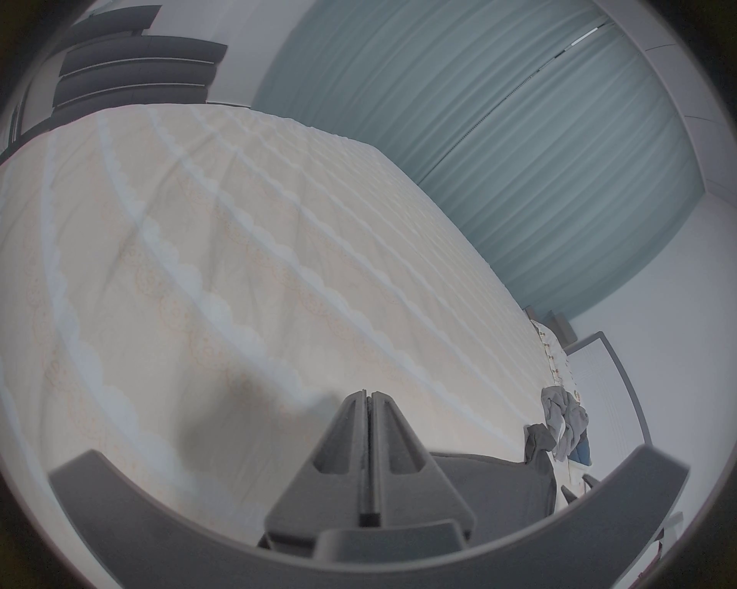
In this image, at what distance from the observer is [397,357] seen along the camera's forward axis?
0.180 metres

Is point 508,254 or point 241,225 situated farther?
point 508,254

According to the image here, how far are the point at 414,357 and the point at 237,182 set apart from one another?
26.0 centimetres

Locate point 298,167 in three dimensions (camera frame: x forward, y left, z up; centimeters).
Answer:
(26.8, 10.5, 19.7)

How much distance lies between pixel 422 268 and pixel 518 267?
4.698ft

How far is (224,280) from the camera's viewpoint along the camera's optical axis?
116 millimetres

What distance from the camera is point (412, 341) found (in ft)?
0.675

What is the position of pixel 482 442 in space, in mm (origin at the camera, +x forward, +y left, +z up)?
(185, -140, -179)

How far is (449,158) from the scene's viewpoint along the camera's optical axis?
109.1 centimetres

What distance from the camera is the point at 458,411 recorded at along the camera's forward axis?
190 mm

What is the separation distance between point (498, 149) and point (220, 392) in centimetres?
160.0

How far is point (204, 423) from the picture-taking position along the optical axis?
0.070 metres

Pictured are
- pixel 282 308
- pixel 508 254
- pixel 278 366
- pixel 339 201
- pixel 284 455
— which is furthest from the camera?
pixel 508 254

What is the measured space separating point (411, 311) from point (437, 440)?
140 mm

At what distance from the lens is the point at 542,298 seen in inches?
52.22

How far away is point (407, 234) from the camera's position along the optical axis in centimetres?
37.6

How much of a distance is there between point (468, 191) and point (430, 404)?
140.8 cm

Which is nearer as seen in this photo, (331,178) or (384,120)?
(331,178)

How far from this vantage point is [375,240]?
278 mm

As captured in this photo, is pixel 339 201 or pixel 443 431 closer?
pixel 443 431

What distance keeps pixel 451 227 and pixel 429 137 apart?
0.783m

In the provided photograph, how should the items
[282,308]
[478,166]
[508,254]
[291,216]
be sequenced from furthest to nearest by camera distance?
1. [508,254]
2. [478,166]
3. [291,216]
4. [282,308]

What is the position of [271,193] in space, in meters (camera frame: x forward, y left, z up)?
(0.195, 0.106, 0.113)
